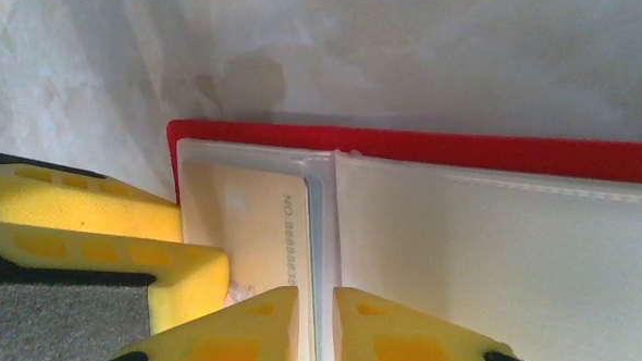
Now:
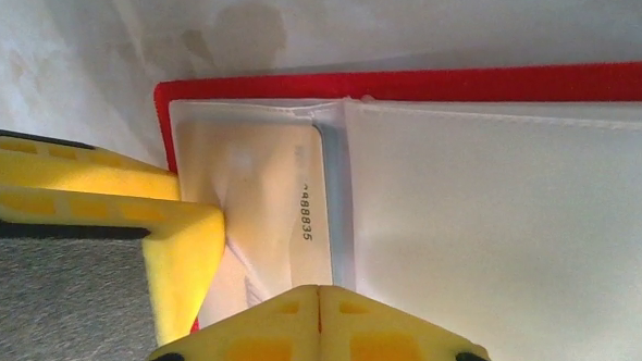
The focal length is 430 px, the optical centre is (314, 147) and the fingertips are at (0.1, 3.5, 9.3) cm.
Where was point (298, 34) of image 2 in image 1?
[297, 86]
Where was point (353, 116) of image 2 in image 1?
[342, 169]
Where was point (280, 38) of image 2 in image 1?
[280, 88]
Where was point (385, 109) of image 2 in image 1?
[372, 165]
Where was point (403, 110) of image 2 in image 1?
[389, 167]
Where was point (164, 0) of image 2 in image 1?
[181, 46]
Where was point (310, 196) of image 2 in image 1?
[296, 243]
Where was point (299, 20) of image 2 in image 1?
[298, 73]
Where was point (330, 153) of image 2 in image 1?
[315, 205]
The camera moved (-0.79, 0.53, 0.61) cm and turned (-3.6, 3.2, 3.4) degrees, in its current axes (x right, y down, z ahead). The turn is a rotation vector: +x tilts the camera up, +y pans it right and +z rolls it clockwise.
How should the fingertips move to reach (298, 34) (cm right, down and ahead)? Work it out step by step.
In image 1: (297, 86)
Lens distortion: small
With the camera's turn undone = (297, 86) rotated by (3.6, -3.2, -3.4) degrees = (268, 60)
Disparity in x = 268 - 298 = -30 px
Pixels from centre = 268 - 314 = -46 px
Depth = (focal length * move right - pixels from centre * move ahead) / disparity = (430 * (-0.79) - (-46) * 0.61) / (-30) = (-339.7 - (-28.06)) / (-30) = -311.64 / (-30) = 10.4 cm
Right of the camera = (x - centre x) * depth / focal length = (298 - 314) * 10.4 / 430 = -0.4 cm
Down from the camera = (y - centre y) * depth / focal length = (34 - 147) * 10.4 / 430 = -2.7 cm
From the fingertips = (right, down, depth) - fingertips = (-0.4, -2.7, 10.4) - (0.1, 3.5, 9.3) = (-0.5, -6.2, 1.1) cm
Would closing now pinch that exact spot? no
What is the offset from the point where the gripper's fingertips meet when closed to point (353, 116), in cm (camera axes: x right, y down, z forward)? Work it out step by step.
In image 1: (342, 169)
Lens distortion: small
With the camera's turn undone = (342, 169) rotated by (3.6, -3.2, -3.4) degrees = (318, 141)
Disparity in x = 318 - 353 = -35 px
Pixels from centre = 318 - 314 = 4 px
Depth = (focal length * move right - pixels from centre * move ahead) / disparity = (430 * (-0.79) - 4 * 0.61) / (-35) = (-339.7 - 2.44) / (-35) = -342.14 / (-35) = 9.8 cm
Right of the camera = (x - centre x) * depth / focal length = (353 - 314) * 9.8 / 430 = 0.9 cm
Down from the camera = (y - centre y) * depth / focal length = (116 - 147) * 9.8 / 430 = -0.7 cm
From the fingertips = (right, down, depth) - fingertips = (0.9, -0.7, 9.8) - (0.1, 3.5, 9.3) = (0.8, -4.2, 0.5) cm
Would closing now pinch that exact spot? no
